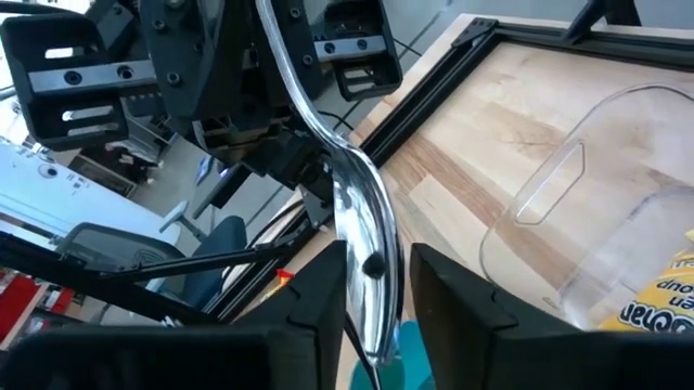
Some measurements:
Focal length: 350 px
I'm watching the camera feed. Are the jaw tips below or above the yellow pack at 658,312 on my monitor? above
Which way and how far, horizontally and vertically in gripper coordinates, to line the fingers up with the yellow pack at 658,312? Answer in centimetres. 16.6 right, 7.5 down
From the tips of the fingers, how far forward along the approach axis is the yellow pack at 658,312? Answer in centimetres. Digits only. 6.6
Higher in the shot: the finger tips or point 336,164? point 336,164
